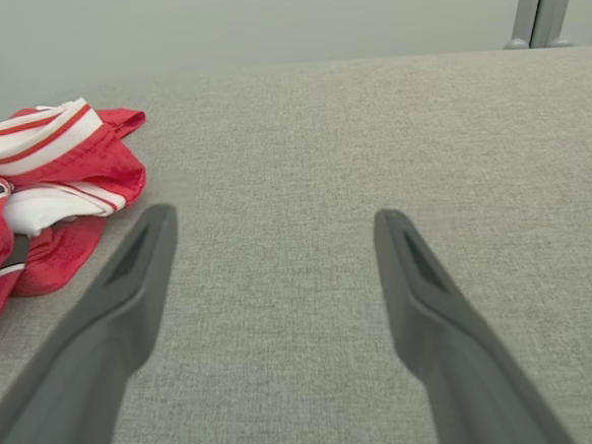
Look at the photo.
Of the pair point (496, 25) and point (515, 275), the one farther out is point (496, 25).
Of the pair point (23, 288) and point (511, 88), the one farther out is point (511, 88).
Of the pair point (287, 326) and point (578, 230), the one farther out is point (578, 230).
